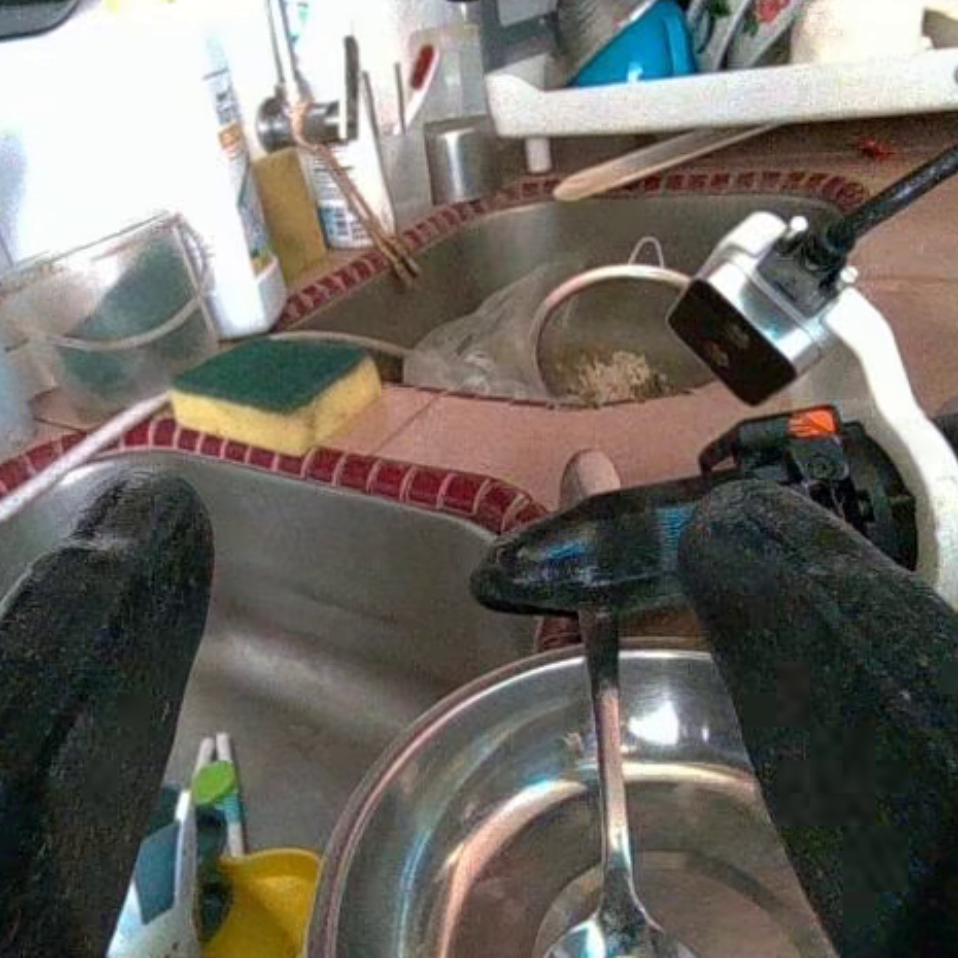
Length of the yellow-green sponge? That's around 0.105 m.
Let me know the depth of the spoon at pixel (621, 928). Depth: 0.188 m.
Using depth, how far is the spoon at pixel (621, 928) from the yellow-green sponge at pixel (279, 396)? Best guess: 0.285 m.
